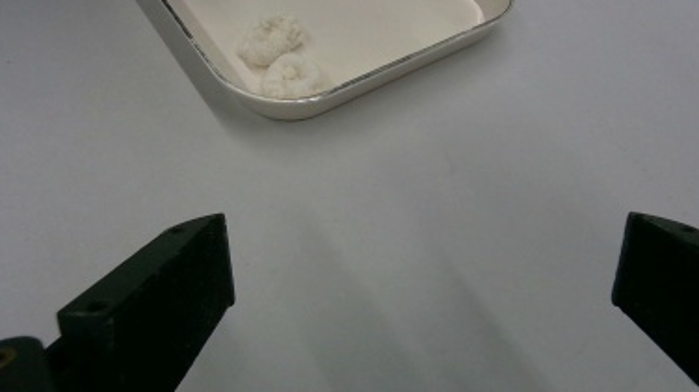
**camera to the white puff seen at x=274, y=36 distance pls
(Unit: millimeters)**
165 mm

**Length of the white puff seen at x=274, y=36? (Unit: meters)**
0.027 m

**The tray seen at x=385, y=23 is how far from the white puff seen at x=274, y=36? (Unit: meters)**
0.057 m

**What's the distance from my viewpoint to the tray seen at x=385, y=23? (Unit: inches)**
7.6 in

